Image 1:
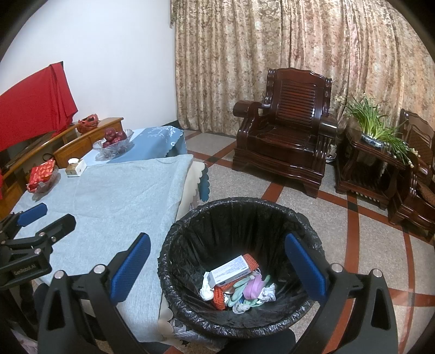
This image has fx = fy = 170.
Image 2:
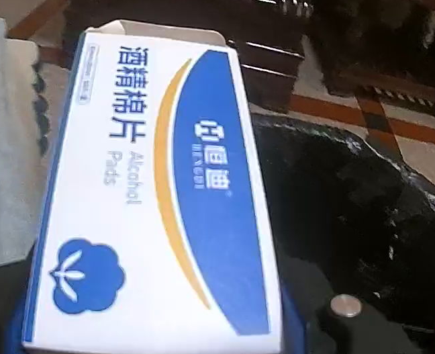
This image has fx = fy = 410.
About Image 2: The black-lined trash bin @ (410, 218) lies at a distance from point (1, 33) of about fifty centimetres.
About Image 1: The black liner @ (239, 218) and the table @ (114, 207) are thirty-nine centimetres apart.
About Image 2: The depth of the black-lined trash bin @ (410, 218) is thirty-six centimetres.
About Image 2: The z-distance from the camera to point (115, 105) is eleven centimetres.
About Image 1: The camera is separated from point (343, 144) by one hundred forty-two centimetres.
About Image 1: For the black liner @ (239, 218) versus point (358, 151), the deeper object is point (358, 151).
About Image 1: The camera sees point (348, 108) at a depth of one hundred seventeen centimetres.
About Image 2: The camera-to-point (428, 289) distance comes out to thirty-four centimetres.
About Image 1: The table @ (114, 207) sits forty-six centimetres from the camera.
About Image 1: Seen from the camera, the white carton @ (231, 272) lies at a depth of forty-two centimetres.
